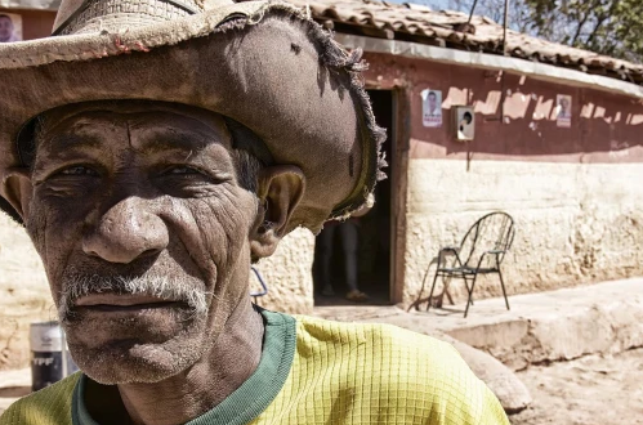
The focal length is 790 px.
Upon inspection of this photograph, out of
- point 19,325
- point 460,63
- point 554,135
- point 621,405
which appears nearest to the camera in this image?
point 19,325

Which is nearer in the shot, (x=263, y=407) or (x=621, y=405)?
(x=263, y=407)

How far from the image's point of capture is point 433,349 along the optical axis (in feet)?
4.32

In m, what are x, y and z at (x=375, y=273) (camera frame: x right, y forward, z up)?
(0.70, 10.16, -0.79)

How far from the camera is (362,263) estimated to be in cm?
992

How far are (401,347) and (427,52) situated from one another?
6.21m

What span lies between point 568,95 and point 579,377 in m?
3.42

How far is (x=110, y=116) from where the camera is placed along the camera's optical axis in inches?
46.6

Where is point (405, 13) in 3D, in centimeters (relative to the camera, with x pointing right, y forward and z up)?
(86, 815, 205)

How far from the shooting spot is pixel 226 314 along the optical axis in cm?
129

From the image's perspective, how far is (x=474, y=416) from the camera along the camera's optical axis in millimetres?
1224

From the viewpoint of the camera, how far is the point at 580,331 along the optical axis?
773 centimetres

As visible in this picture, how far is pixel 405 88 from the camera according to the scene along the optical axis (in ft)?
24.2

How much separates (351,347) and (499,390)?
4592mm

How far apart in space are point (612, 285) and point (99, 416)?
890 centimetres

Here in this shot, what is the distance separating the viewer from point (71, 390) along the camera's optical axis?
1518mm

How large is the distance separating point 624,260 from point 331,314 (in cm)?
464

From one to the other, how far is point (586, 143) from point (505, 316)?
3.00 m

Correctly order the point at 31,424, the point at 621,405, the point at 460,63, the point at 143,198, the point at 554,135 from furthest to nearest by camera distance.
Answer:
the point at 554,135 > the point at 460,63 > the point at 621,405 > the point at 31,424 > the point at 143,198

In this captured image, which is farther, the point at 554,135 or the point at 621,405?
the point at 554,135

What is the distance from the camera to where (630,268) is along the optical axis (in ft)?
32.7

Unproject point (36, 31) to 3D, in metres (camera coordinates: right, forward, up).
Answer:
(-1.91, 5.34, 1.22)
